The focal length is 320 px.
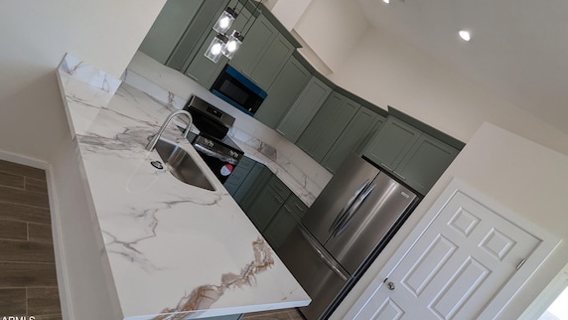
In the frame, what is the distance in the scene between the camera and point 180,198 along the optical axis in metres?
1.63

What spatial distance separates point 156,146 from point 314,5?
2.83 metres

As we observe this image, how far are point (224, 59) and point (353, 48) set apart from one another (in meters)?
2.06

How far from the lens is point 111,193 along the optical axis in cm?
134

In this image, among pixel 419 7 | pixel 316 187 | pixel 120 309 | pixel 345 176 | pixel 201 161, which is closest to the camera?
pixel 120 309

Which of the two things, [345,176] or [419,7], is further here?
[345,176]

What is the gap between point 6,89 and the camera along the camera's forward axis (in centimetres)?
234

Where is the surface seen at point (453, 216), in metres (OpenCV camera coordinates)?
(1.41, 0.46, 2.65)

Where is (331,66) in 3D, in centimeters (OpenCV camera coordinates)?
(66, -131, 451)

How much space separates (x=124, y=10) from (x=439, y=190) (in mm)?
2911

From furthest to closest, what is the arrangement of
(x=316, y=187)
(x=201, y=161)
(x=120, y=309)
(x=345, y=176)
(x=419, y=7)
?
(x=316, y=187)
(x=345, y=176)
(x=419, y=7)
(x=201, y=161)
(x=120, y=309)

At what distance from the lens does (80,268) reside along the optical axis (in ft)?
5.15

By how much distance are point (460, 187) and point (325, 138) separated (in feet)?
5.99

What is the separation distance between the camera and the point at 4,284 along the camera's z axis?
178 centimetres

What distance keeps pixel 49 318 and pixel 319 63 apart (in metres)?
3.90

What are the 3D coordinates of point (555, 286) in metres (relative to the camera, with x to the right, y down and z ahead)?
(2.67, 1.25, 3.12)

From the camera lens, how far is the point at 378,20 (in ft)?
13.2

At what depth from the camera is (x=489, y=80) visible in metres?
2.91

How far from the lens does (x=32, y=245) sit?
2091 mm

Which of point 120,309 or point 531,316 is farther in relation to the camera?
point 531,316

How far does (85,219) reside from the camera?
167 cm

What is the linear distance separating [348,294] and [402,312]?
1.74ft

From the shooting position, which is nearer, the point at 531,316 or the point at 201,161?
the point at 201,161
